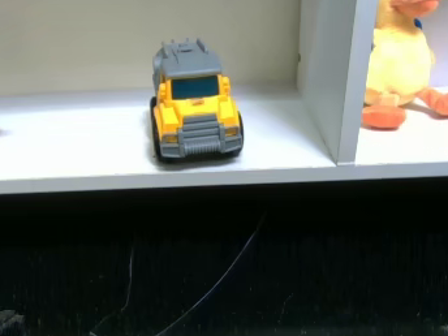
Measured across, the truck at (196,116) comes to 5.7cm.
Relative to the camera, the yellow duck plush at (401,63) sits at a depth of 33.6cm.
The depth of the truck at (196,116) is 28.1cm.
